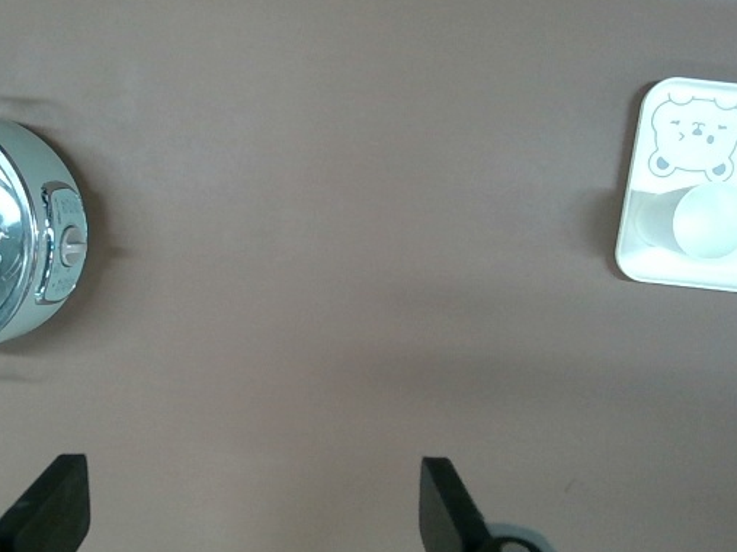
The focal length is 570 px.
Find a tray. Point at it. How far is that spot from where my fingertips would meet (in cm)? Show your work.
Where the fingertips would meet: at (254, 487), depth ≈ 16.4 cm
Tray: at (628, 247), depth ≈ 61.7 cm
Forward = object depth − fingertip depth = 61.7 − 16.4 = 45.3 cm
Right of the fingertips ≈ 38.5 cm
Down from the fingertips ≈ -9.2 cm
Distance = √(forward² + right² + down²) = √(45.3² + 38.5² + (-9.2)²) = 60.2 cm
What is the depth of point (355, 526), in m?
0.672
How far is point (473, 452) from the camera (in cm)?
65.8
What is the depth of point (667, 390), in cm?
64.4
